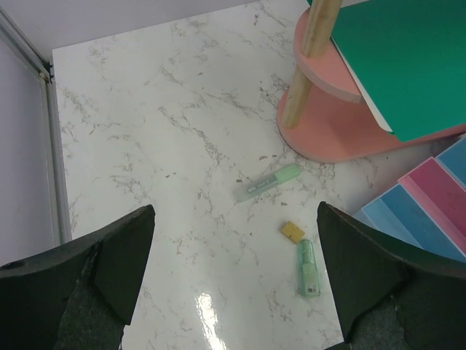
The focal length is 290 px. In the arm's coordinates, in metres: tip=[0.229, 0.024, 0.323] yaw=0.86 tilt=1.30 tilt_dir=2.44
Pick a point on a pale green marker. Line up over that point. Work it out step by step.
Pale green marker: pixel (243, 193)
Spot straight below the gripper: (243, 271)
Gap right in the picture ≈ 0.002 m
Gap up in the picture ≈ 0.125 m
Picture right, in the arm's axes = (cos(yaw), sin(yaw)) = (cos(0.86), sin(0.86)) = (0.652, 0.758)
Picture up, in the arm's axes = (-sin(yaw), cos(yaw)) = (-0.758, 0.652)
Move = gap right * picture right + gap up * picture up = 0.002 * (0.652, 0.758) + 0.125 * (-0.758, 0.652) = (-0.093, 0.083) m
Target = tip + move = (0.229, 0.024) + (-0.093, 0.083) = (0.136, 0.107) m
Length of the move = sqrt((-0.093)^2 + 0.083^2) = 0.125 m
Lined up to begin with (within 0.02 m)? 0.125 >= 0.02, so no
